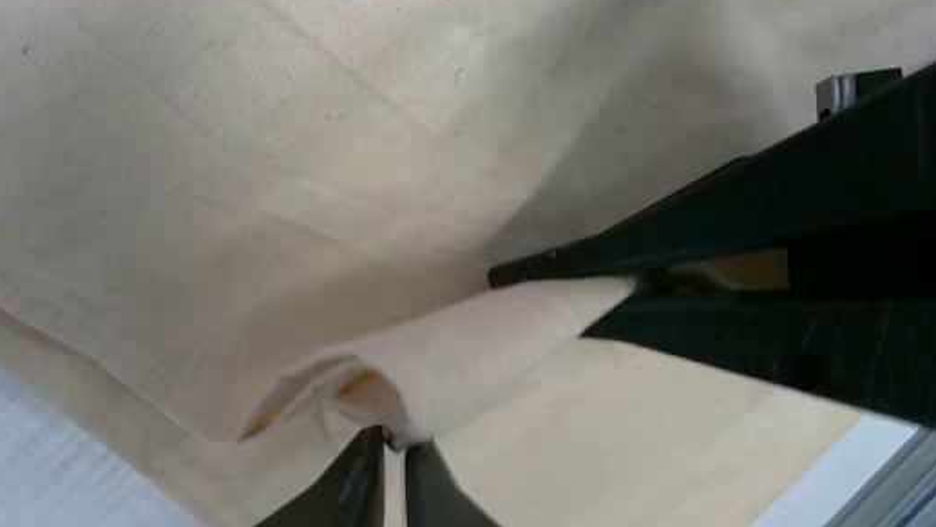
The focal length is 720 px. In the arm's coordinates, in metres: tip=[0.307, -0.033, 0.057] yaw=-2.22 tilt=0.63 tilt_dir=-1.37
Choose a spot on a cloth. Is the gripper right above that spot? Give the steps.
Cloth: at (165, 156)
Where the gripper would land: (348, 385)
Error right in the picture ≈ -0.034 m
Error up in the picture ≈ 0.055 m
Picture right, in the arm's axes = (cos(yaw), sin(yaw)) = (cos(-2.22), sin(-2.22)) = (-0.605, -0.797)
Picture up, in the arm's axes = (-sin(yaw), cos(yaw)) = (0.797, -0.605)
Move = error right × picture right + error up × picture up = -0.034 × (-0.605, -0.797) + 0.055 × (0.797, -0.605) = (0.064, -0.006) m
Target = tip + move = (0.307, -0.033) + (0.064, -0.006) = (0.371, -0.039) m
Distance to move = √(0.064² + (-0.006)²) = 0.064 m
Lined up (within 0.02 m)? 0.064 ≥ 0.02, so no
